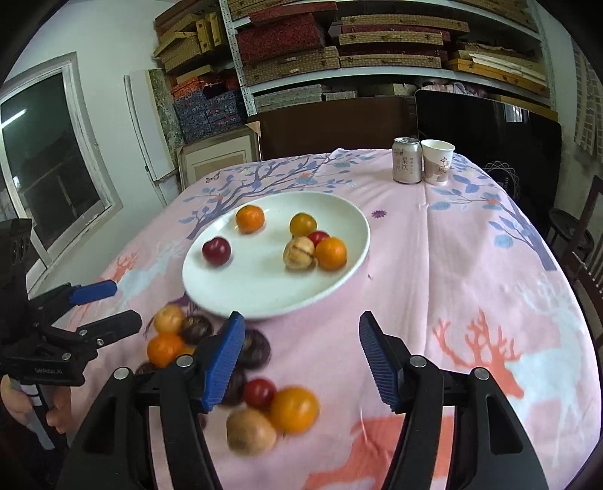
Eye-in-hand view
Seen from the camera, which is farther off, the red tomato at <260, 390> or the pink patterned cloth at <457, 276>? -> The pink patterned cloth
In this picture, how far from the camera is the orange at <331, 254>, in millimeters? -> Roughly 258 mm
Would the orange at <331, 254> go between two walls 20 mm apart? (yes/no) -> No
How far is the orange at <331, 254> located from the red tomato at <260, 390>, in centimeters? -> Roughly 16 cm
